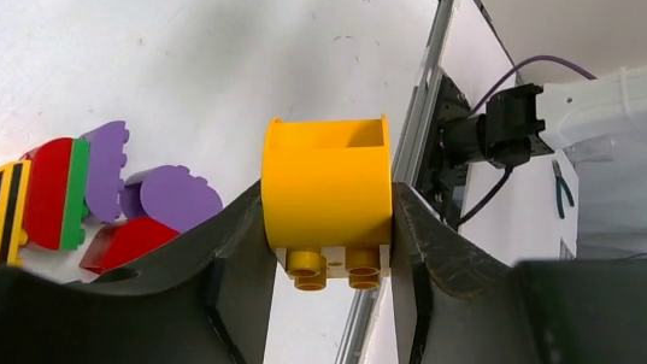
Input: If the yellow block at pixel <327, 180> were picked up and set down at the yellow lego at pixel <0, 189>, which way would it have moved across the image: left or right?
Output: left
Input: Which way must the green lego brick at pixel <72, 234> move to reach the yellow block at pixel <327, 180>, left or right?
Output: right
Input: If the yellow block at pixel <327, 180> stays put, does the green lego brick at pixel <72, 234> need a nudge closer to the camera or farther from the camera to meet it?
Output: closer
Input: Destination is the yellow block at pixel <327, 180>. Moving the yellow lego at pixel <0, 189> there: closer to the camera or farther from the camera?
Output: closer
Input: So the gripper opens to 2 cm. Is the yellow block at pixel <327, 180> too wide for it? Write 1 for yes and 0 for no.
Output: 1
